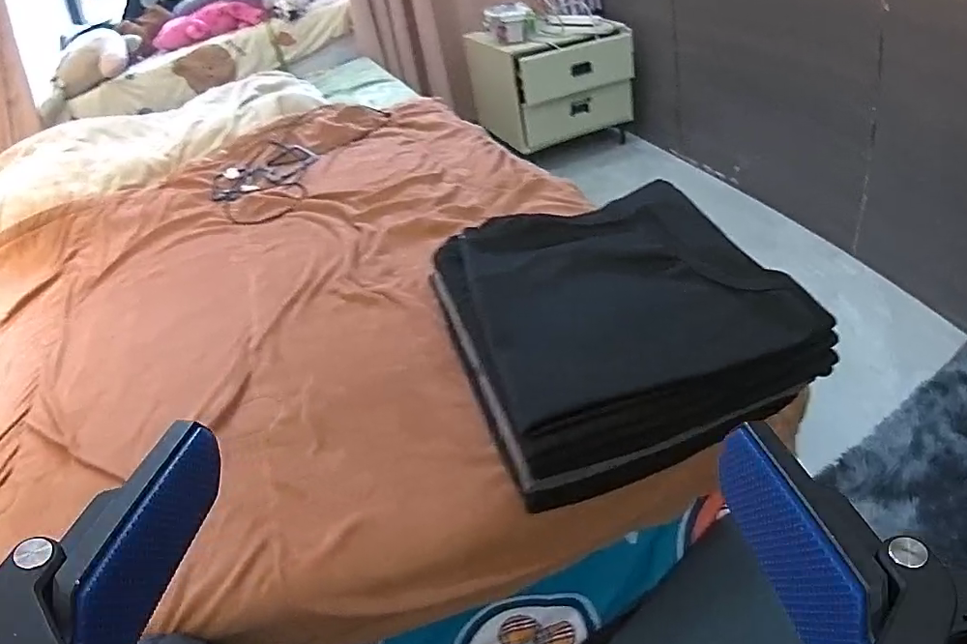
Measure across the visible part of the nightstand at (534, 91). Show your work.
Physical size: about 55.6 cm
Opposite edges: (473, 94), (632, 87)
Size in the image = sqrt((632 - 473)^2 + (94 - 87)^2) = 159 px
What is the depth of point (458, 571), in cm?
45.1
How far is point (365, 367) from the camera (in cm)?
60.6
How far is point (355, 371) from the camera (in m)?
0.603
